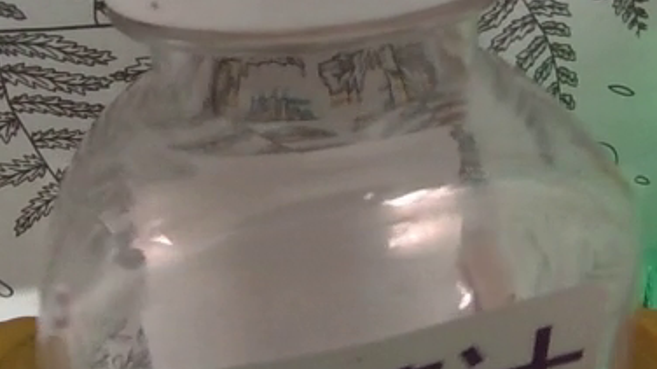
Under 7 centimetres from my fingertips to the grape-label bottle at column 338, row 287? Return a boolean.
true

